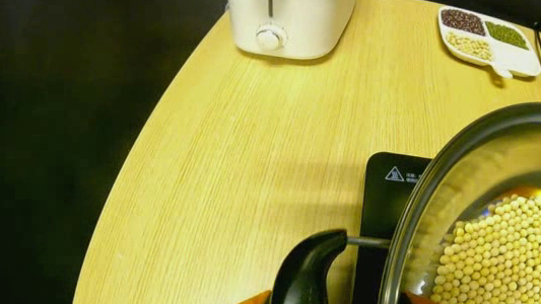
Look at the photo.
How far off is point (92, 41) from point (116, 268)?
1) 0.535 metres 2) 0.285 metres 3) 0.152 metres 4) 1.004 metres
2)

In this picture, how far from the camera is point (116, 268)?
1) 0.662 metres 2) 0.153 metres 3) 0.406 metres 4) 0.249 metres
4)

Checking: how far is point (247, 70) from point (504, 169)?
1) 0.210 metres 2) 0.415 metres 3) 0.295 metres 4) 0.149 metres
3)

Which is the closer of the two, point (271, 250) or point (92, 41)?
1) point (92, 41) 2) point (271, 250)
2)

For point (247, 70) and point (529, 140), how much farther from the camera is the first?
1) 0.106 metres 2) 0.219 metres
2)

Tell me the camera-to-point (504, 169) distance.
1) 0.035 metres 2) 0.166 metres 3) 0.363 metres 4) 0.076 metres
2)

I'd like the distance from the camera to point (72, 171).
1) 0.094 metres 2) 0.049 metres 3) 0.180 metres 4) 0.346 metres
4)

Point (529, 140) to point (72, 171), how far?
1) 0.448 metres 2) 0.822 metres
1)

